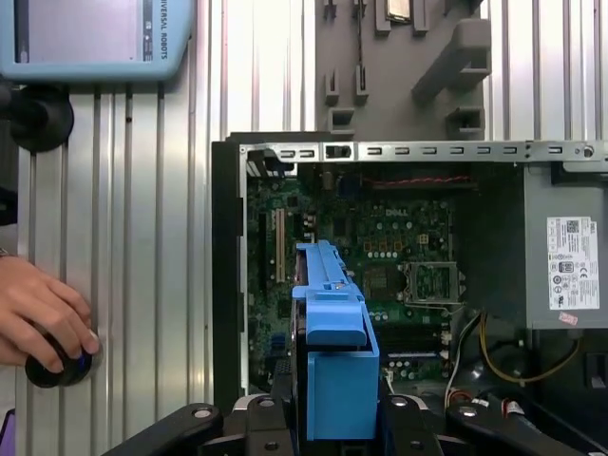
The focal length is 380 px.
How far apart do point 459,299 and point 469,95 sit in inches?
9.98

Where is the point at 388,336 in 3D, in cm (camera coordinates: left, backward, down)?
(-10.1, -44.3, 12.3)

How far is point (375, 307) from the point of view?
0.449m

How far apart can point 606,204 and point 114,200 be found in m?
0.514

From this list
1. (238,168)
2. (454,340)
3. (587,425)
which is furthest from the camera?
(454,340)

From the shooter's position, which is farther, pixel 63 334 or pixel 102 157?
pixel 102 157

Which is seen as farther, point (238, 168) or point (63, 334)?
point (63, 334)

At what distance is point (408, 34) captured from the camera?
46.7cm

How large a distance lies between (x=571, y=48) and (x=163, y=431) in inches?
24.11

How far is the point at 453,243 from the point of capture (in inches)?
17.66

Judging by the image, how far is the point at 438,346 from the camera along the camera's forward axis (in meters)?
0.438

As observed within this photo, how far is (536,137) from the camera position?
0.475m

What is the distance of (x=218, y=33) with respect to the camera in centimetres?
47.5

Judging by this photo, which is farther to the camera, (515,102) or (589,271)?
(515,102)

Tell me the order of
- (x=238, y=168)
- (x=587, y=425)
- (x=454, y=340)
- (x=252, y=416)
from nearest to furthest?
(x=252, y=416), (x=238, y=168), (x=587, y=425), (x=454, y=340)

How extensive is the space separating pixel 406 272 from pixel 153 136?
35.3 centimetres

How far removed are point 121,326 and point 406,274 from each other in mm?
354

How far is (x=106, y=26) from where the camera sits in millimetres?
443

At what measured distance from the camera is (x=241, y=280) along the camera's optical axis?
0.297 metres

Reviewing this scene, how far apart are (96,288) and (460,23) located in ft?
1.609

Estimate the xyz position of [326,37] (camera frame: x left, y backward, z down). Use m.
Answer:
(-0.031, -0.468, -0.243)

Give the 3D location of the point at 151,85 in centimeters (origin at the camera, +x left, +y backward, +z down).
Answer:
(18.9, -47.1, -18.4)

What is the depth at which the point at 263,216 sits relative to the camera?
1.462 feet
